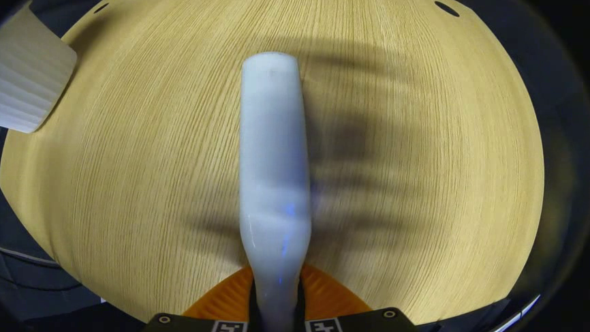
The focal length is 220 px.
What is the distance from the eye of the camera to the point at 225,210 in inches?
5.54

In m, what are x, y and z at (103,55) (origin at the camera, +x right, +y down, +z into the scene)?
(-0.244, -0.171, 0.164)

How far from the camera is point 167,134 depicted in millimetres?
149

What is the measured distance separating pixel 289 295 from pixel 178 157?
130 mm

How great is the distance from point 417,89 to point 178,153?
20.6 cm

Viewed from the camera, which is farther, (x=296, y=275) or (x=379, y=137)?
(x=379, y=137)

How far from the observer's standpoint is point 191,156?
0.15m

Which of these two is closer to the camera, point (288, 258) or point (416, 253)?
point (288, 258)

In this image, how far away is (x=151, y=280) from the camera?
13.0 centimetres

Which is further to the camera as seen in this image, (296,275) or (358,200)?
(358,200)

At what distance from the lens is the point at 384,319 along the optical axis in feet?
0.20

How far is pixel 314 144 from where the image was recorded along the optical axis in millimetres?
149

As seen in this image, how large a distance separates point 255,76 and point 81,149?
0.21 m

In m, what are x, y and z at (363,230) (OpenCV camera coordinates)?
(0.048, 0.049, 0.140)

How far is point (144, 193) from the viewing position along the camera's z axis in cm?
14.2

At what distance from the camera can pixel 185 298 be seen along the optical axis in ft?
0.42

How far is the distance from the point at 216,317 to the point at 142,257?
118 mm

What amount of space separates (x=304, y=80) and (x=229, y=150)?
0.08 m

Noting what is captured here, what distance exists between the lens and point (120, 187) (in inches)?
5.59

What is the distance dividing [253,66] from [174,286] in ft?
0.62

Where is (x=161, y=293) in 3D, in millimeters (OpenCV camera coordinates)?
(-109, 124, 128)
